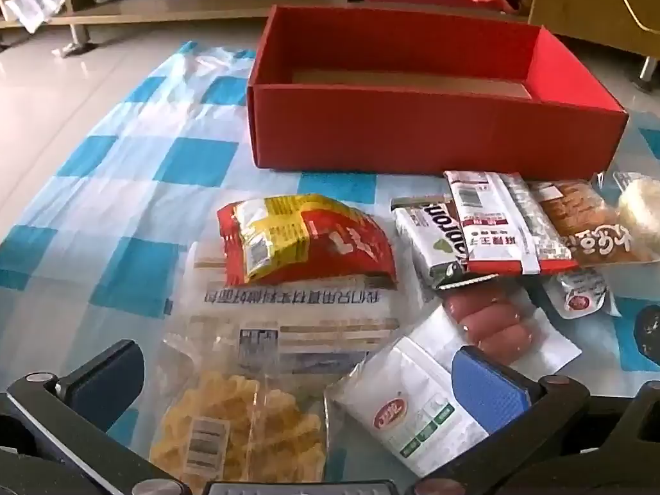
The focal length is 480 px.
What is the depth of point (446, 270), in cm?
24.7
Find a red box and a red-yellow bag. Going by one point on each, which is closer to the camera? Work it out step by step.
Red box: at (367, 90), depth ≈ 28.6 cm
Red-yellow bag: at (275, 238), depth ≈ 24.1 cm
Compare the depths: 24.1 < 28.6
Closer to the camera: red-yellow bag
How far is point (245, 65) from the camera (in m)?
0.462
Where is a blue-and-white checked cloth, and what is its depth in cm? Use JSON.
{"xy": [83, 276], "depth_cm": 27.5}
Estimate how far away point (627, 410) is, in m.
0.072
